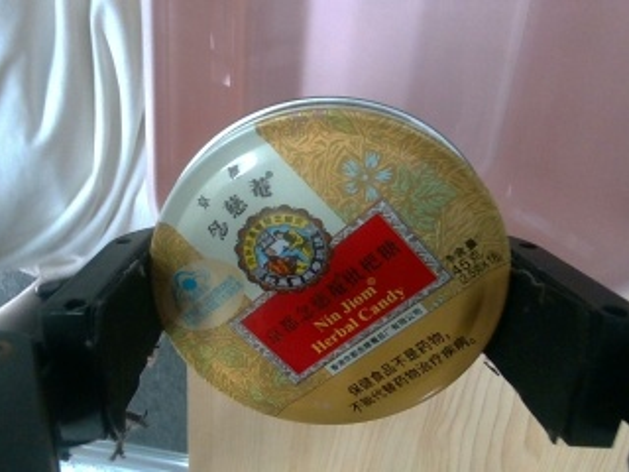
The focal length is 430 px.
**which of the surface at (468, 252) and the surface at (435, 99) does the camera see from farther away**
the surface at (435, 99)

**At which pixel can you see a round gold candy tin, and how far away, in metres?**
(331, 260), 0.080 meters

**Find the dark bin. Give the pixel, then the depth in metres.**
not in view

